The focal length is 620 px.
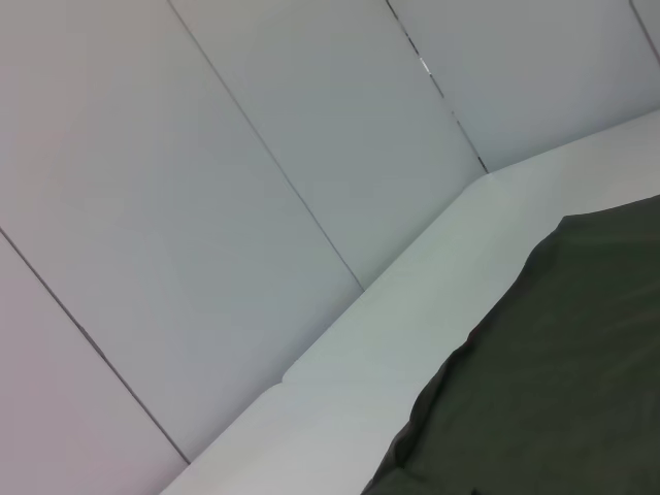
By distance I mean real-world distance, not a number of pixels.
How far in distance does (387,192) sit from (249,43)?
342 mm

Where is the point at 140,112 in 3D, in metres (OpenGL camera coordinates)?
(-0.274, 0.194, -0.884)

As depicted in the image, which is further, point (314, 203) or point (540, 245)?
point (314, 203)

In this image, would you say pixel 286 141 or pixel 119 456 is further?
pixel 286 141

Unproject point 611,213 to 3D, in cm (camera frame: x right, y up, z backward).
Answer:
(30.7, 4.1, -70.3)

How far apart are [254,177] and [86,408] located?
406 millimetres

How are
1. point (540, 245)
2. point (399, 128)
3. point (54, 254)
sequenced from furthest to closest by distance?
point (399, 128)
point (54, 254)
point (540, 245)

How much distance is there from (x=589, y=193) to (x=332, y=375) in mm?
404

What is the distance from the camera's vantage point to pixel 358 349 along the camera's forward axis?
83.2 cm

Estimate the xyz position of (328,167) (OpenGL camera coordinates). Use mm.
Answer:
(-12, 140, -1051)

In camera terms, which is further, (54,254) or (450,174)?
(450,174)

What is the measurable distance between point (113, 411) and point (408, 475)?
0.487 metres

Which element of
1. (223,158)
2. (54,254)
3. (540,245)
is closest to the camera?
(540,245)

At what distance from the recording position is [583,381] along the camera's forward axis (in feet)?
1.574

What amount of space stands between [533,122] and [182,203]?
0.611 metres

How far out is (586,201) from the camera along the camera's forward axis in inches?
31.06

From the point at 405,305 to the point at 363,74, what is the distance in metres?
0.460

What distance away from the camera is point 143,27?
2.942 feet

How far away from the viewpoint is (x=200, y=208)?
92.0 centimetres

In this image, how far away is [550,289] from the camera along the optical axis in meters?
0.637

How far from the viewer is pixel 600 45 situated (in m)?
0.930

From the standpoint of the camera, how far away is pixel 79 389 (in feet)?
2.655

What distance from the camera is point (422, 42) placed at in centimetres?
114.3
